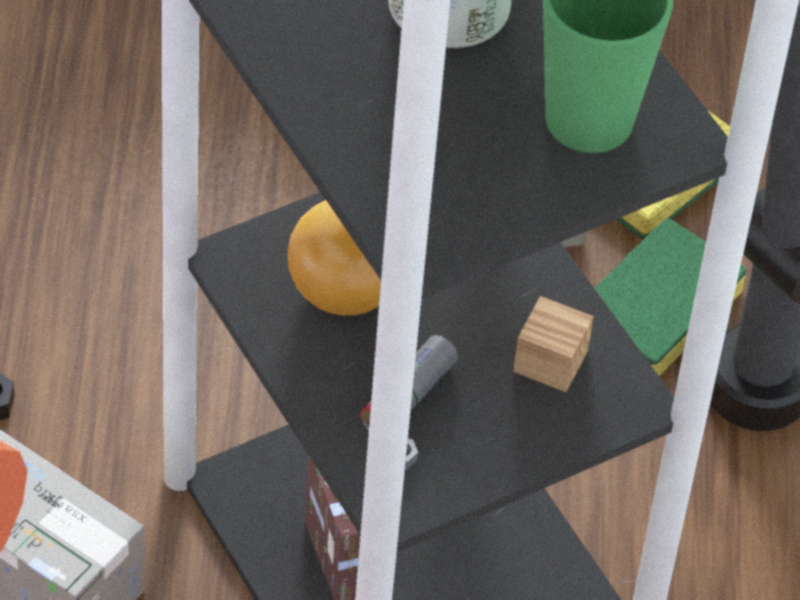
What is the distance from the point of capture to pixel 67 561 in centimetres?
205.6

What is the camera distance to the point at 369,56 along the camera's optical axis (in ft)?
5.835

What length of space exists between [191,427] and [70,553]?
129mm

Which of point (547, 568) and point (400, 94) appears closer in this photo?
point (400, 94)

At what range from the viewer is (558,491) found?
2202mm

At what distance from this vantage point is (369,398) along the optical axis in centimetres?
193.3

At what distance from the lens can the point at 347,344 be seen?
6.420 feet

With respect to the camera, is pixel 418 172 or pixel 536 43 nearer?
pixel 418 172

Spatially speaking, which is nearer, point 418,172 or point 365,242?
point 418,172

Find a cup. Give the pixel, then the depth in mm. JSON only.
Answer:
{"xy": [599, 67], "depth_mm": 1679}

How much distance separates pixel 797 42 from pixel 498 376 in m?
0.266

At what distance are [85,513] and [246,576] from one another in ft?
0.404

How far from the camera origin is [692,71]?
244.2cm

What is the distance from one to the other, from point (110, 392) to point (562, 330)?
0.425 metres

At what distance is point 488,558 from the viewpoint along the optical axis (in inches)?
84.82

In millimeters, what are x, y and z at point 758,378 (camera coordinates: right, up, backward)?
(244, -53, -2217)

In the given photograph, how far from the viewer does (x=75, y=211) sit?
232.8cm

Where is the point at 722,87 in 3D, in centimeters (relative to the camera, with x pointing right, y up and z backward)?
(24.1, 15.9, -243.4)
